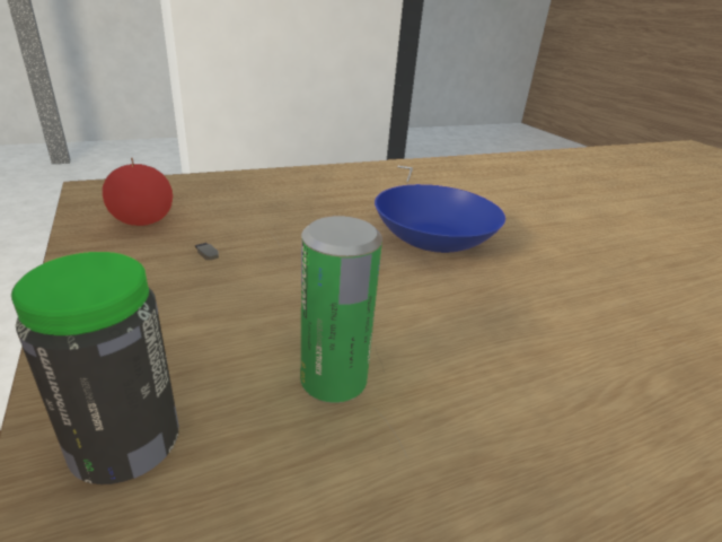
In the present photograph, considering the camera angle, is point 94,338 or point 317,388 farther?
point 317,388

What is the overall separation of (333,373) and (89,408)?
150 mm

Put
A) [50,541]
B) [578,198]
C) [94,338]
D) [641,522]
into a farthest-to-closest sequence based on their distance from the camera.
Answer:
[578,198], [641,522], [50,541], [94,338]

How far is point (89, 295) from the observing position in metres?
0.229

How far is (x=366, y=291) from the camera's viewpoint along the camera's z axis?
0.304 metres

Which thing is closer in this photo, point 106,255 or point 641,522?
point 106,255

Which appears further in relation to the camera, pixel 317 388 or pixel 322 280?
pixel 317 388

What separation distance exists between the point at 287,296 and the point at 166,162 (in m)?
2.438

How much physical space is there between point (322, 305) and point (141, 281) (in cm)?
10.9

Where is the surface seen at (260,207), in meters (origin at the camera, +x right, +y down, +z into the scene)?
(-0.143, -0.090, 0.656)

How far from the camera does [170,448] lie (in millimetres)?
299

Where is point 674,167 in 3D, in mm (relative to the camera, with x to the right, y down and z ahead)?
(672, -221, 996)

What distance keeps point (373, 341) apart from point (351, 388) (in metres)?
0.081

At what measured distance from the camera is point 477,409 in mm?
357

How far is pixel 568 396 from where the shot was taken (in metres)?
0.376

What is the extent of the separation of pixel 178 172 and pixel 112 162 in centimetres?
39.6

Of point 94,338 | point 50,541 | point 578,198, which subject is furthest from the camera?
point 578,198

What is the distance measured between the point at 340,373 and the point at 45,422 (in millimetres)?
204

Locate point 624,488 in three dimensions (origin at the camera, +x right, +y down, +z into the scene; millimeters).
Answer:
(174, 143, 307)

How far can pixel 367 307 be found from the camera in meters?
0.313

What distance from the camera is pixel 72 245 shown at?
1.724 ft

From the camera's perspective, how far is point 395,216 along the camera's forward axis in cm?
62.6

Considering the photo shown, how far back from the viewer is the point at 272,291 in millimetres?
475
